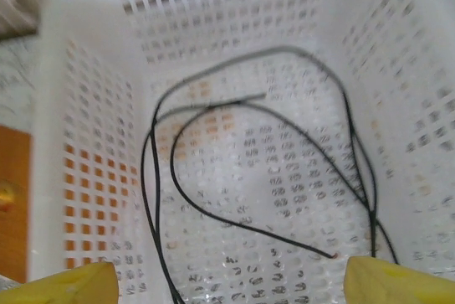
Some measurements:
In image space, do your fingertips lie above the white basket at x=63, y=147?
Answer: no
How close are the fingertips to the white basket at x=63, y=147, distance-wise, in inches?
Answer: 6.3
